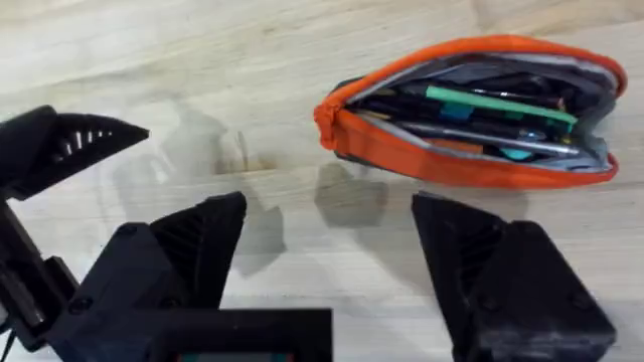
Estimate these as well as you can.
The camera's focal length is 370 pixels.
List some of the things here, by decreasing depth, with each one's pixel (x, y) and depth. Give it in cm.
- black pen: [419, 88], 30.8 cm
- green pen: [448, 96], 29.9 cm
- orange pencil case: [514, 112], 28.1 cm
- black pen: [500, 128], 28.1 cm
- silver pen: [554, 149], 27.7 cm

